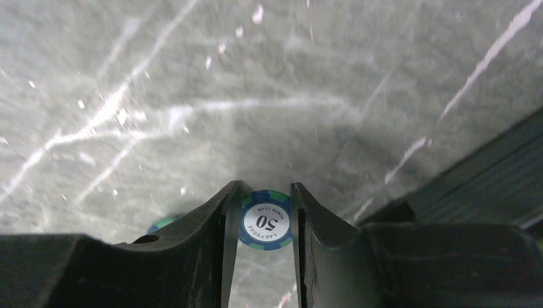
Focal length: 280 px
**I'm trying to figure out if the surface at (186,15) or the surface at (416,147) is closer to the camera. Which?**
the surface at (186,15)

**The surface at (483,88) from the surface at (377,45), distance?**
around 58 millimeters

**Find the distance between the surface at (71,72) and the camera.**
around 129 millimeters

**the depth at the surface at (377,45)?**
around 125 millimeters

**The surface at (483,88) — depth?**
around 133 millimeters

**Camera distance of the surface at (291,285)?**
around 181 millimeters

